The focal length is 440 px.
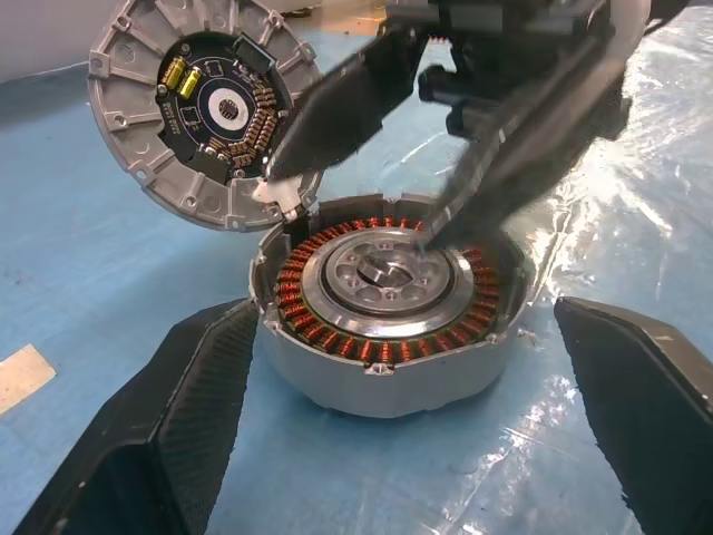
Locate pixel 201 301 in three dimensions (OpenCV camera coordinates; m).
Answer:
(-0.067, 0.013, 0.187)

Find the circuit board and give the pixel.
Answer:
(221, 108)

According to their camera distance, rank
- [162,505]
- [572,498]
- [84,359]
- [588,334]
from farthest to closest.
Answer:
[84,359] → [572,498] → [588,334] → [162,505]

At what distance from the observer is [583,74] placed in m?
0.109

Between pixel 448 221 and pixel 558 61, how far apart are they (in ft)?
0.198

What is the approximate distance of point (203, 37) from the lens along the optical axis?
15.5 centimetres

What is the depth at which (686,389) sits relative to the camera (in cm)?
6.1

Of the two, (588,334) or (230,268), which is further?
(230,268)

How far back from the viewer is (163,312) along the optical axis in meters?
0.182

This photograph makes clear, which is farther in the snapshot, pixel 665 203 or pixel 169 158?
pixel 665 203

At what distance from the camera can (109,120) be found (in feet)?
0.424

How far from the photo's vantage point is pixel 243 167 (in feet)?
0.538

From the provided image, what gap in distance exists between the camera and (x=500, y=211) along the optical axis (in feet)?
0.322

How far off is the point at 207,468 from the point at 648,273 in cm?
20.3

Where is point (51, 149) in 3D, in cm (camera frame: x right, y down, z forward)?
(-23.1, -9.1, 32.4)

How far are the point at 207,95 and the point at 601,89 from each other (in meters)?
0.125

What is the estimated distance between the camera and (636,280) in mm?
193

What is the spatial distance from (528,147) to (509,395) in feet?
0.285
